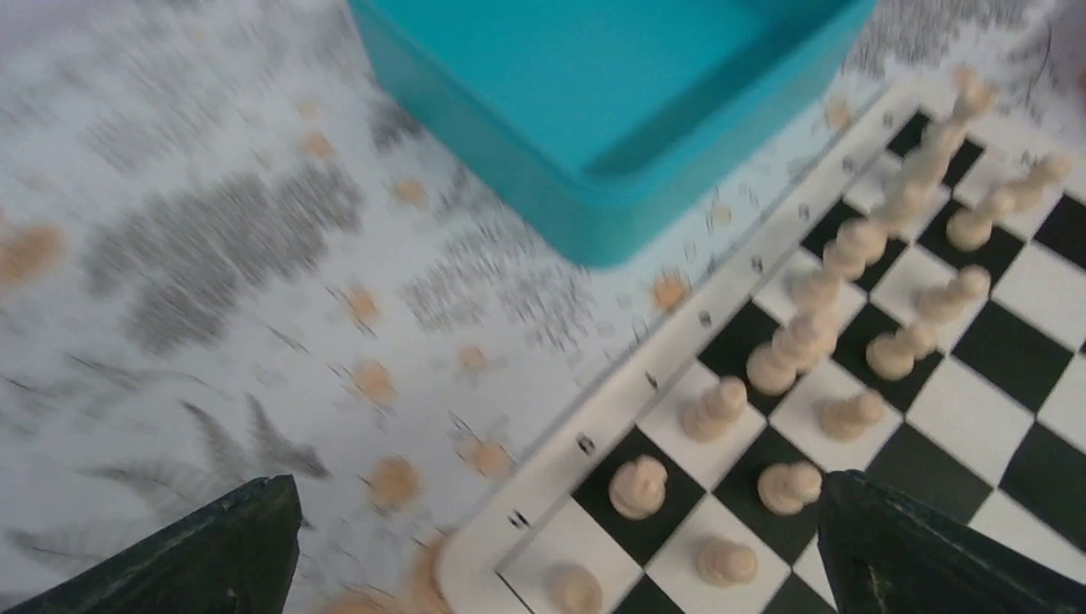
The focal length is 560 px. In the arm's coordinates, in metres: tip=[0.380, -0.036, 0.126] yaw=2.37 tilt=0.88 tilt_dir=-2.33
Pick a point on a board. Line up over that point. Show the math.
Board: pixel (975, 447)
Spot straight below the gripper: (562, 540)
Gap right in the image ≈ 0.157 m
Gap up in the image ≈ 0.032 m
Image right, in the arm's axes = (cos(yaw), sin(yaw)) = (cos(2.37), sin(2.37)) = (-0.717, 0.697)
Image up, in the arm's axes = (-sin(yaw), cos(yaw)) = (-0.697, -0.717)
Move = gap right · image right + gap up · image up = 0.157 · (-0.717, 0.697) + 0.032 · (-0.697, -0.717) = (-0.135, 0.086) m
Goal = tip + move = (0.380, -0.036) + (-0.135, 0.086) = (0.245, 0.050) m
Distance to move = √((-0.135)² + 0.086²) = 0.160 m
Lined up before moving (within 0.02 m)? 0.160 ≥ 0.02, so no
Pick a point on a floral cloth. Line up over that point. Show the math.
Floral cloth: pixel (288, 307)
Spot straight below the gripper: (562, 540)
Gap right in the image ≈ -0.120 m
Gap up in the image ≈ 0.095 m
Image right, in the arm's axes = (cos(yaw), sin(yaw)) = (cos(2.37), sin(2.37)) = (-0.717, 0.697)
Image up, in the arm's axes = (-sin(yaw), cos(yaw)) = (-0.697, -0.717)
Move = gap right · image right + gap up · image up = -0.120 · (-0.717, 0.697) + 0.095 · (-0.697, -0.717) = (0.020, -0.152) m
Goal = tip + move = (0.380, -0.036) + (0.020, -0.152) = (0.400, -0.188) m
Distance to move = √(0.020² + (-0.152)²) = 0.153 m
Lined up before moving (within 0.02 m)? 0.153 ≥ 0.02, so no
